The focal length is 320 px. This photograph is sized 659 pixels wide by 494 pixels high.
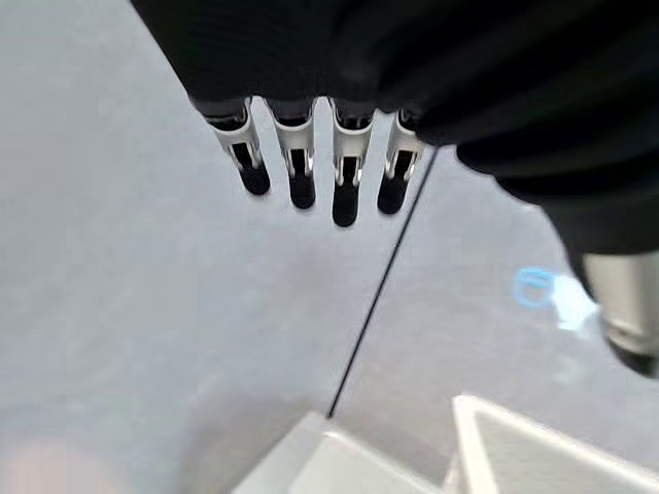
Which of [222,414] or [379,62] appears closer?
[379,62]

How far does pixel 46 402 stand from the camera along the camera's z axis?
1.937ft

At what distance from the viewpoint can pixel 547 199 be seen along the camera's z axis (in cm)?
9.4

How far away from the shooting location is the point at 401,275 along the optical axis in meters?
0.458

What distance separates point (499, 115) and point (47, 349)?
2.654 ft

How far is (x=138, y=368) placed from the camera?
0.552 m

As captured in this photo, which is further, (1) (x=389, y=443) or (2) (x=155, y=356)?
(2) (x=155, y=356)

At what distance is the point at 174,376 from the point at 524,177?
0.589 m

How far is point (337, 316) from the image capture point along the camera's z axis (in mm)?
476

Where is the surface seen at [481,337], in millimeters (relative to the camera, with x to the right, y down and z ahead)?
(188, 93, 418)

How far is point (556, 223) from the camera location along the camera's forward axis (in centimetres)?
11.1

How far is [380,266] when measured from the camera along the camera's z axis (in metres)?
0.469

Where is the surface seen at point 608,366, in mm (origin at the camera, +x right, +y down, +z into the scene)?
(317, 119, 376)

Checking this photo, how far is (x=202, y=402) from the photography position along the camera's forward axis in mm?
518

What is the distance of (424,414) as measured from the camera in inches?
16.67

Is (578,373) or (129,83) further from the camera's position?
(129,83)

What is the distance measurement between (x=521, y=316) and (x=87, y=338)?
0.714 metres

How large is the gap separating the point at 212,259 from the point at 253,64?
1.712ft

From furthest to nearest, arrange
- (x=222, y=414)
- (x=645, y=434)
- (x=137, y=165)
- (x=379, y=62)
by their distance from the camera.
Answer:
(x=137, y=165), (x=222, y=414), (x=645, y=434), (x=379, y=62)

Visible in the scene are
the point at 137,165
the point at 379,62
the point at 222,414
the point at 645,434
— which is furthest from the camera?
the point at 137,165

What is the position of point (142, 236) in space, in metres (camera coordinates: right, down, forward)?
(-0.354, -0.053, 0.589)

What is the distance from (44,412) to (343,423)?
56.8 cm
